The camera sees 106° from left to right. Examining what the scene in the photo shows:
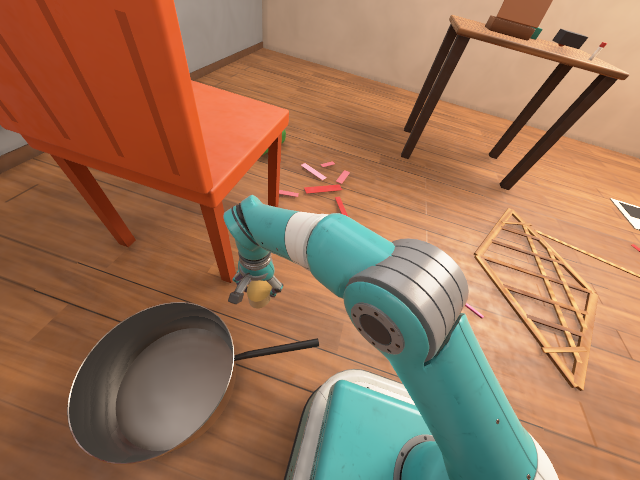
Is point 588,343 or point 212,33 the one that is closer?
point 588,343

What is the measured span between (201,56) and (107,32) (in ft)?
7.13

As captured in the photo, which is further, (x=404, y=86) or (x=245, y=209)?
(x=404, y=86)

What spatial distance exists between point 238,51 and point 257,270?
2894mm

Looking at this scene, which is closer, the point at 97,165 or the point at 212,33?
the point at 97,165

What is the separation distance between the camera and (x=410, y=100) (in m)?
2.58

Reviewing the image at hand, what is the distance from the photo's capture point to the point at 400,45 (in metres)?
2.51

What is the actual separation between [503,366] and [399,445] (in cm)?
75.3

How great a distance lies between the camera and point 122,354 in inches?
26.56

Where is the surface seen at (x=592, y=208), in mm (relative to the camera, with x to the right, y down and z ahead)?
(2013, -233, 1780)

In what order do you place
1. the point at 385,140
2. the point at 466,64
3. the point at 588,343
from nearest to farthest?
the point at 588,343, the point at 385,140, the point at 466,64

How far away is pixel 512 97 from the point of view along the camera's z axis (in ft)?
8.43

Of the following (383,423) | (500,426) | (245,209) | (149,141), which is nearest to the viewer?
(500,426)

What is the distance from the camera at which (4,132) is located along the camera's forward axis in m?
1.06

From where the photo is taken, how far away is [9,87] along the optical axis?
0.47 metres

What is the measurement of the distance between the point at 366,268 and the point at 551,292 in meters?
1.47

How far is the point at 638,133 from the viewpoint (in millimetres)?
2502

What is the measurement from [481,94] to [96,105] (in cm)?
335.4

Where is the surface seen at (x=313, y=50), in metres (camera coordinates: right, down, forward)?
(-0.074, -2.164, 2.751)

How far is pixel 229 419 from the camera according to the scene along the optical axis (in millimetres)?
681

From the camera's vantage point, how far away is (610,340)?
1.07 m

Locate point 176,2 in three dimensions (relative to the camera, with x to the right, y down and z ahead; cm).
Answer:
(-97.3, -161.1, 163.4)

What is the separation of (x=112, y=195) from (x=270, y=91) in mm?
1583
